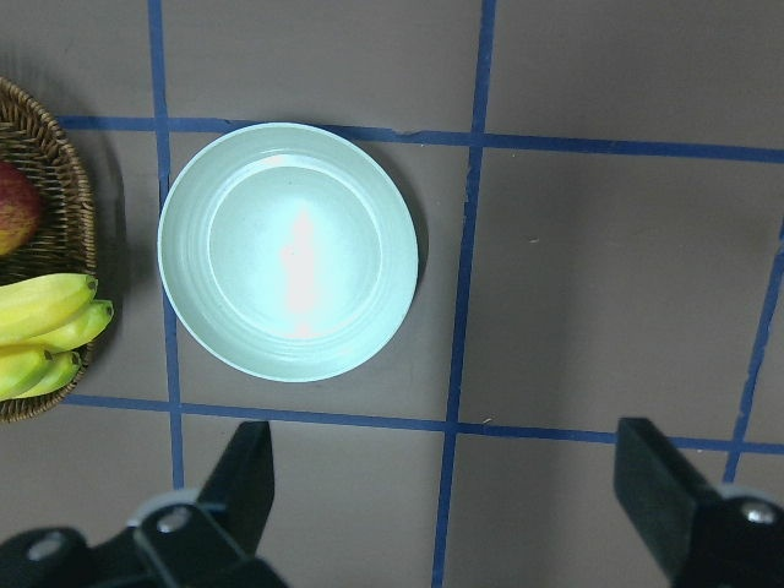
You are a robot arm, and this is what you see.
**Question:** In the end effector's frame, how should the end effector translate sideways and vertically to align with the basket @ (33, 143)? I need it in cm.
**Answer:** left 29.7 centimeters; up 9.2 centimeters

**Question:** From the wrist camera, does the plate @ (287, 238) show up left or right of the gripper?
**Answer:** left

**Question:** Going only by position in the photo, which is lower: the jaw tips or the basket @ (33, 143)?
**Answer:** the jaw tips

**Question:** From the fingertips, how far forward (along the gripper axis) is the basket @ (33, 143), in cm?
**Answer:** 29.1 centimeters

